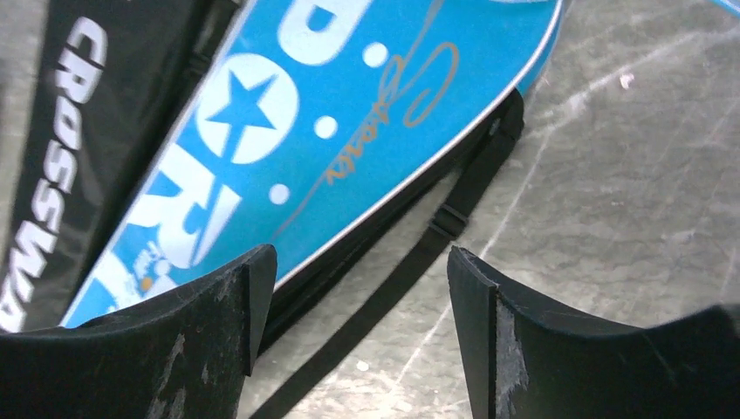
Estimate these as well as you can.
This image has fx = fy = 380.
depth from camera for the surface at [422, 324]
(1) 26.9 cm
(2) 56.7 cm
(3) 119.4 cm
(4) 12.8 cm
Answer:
(1)
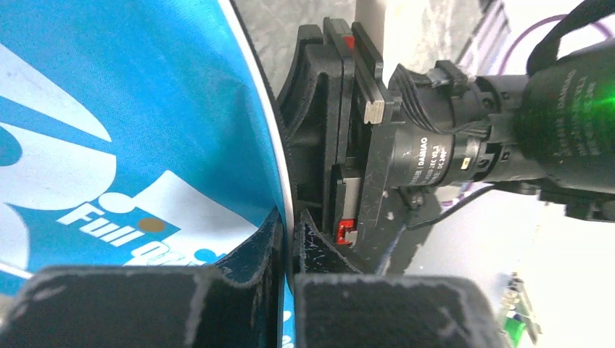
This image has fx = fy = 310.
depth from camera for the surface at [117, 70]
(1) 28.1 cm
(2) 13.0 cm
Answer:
(2)
